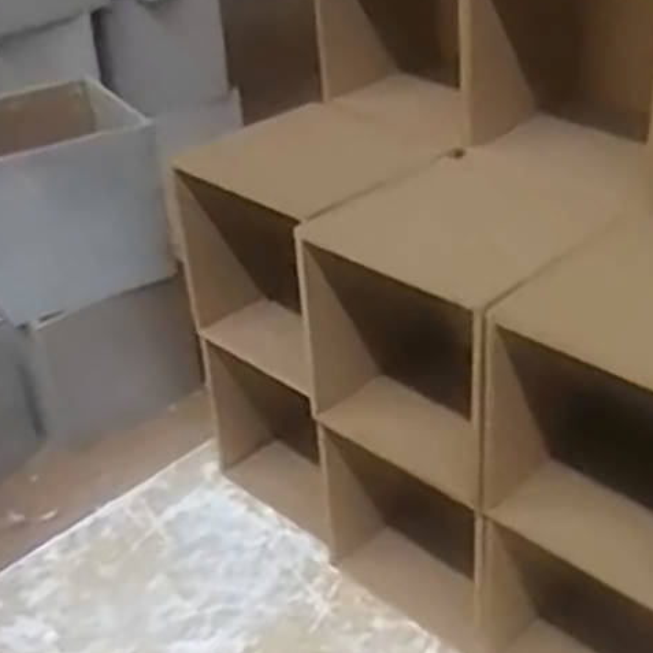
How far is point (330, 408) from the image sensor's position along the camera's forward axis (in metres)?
0.54

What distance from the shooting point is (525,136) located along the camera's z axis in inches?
21.34

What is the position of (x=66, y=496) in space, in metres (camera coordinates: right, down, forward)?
(-0.171, 0.112, 0.688)

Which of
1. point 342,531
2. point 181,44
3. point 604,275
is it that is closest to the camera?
point 604,275

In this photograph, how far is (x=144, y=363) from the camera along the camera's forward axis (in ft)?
2.35

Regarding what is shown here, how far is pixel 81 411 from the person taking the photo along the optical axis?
71.5cm

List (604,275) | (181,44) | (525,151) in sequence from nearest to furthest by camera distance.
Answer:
(604,275)
(525,151)
(181,44)

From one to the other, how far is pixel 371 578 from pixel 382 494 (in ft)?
0.16

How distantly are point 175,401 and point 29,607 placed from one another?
20.1cm

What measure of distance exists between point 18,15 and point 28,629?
497mm

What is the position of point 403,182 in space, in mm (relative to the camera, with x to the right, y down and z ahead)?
(39, -72, 510)

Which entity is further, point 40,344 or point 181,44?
point 181,44

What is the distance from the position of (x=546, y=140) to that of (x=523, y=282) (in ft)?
0.46

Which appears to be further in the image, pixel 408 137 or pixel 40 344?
pixel 40 344

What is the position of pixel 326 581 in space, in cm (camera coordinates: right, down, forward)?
(0.0, 14.6, 58.8)

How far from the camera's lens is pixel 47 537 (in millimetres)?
644

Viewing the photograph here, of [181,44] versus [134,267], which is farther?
[181,44]

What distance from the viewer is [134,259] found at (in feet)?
2.33

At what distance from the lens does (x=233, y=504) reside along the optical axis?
64.9 cm

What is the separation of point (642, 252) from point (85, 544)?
1.250 feet

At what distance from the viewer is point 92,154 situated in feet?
2.09

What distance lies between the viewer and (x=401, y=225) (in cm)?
47.3

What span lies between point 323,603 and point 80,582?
145 mm
